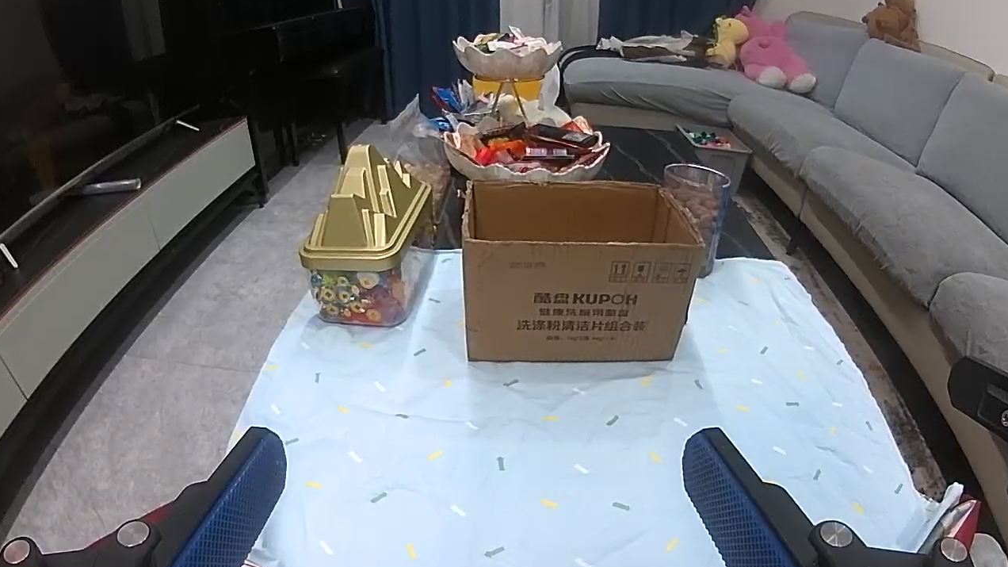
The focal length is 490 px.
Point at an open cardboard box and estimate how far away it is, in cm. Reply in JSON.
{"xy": [573, 277], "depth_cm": 46.0}
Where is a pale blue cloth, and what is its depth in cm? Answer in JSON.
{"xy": [553, 468], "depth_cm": 41.8}
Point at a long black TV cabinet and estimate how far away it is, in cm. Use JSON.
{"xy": [93, 254], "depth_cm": 96.8}
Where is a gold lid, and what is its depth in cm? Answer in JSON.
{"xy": [366, 245], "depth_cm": 53.3}
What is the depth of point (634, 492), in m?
0.390
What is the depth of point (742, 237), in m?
0.767
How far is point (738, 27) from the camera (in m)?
2.190
